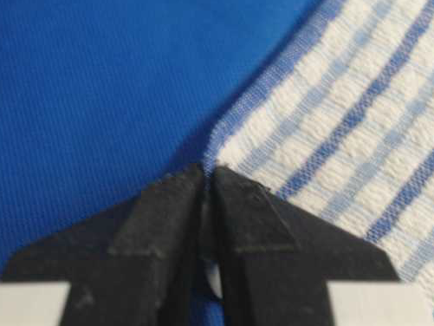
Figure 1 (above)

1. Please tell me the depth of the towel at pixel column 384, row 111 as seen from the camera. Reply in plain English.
The scene depth at the towel at pixel column 384, row 111 is 18.5 centimetres.
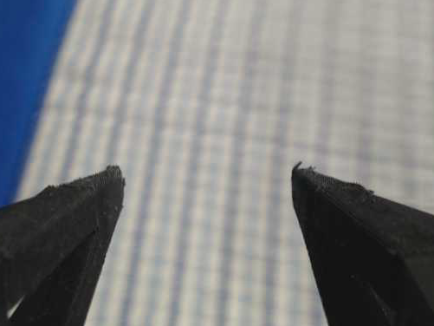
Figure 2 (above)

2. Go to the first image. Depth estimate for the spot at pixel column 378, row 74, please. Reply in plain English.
Seen from the camera, the spot at pixel column 378, row 74 lies at a depth of 18.8 centimetres.
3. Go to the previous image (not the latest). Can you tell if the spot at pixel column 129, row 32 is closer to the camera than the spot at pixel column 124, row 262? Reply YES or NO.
NO.
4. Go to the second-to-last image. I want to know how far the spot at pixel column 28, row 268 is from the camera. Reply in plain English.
The range from the camera to the spot at pixel column 28, row 268 is 8.8 centimetres.
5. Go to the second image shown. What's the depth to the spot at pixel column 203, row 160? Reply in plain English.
Measured from the camera, the spot at pixel column 203, row 160 is 34.4 centimetres away.
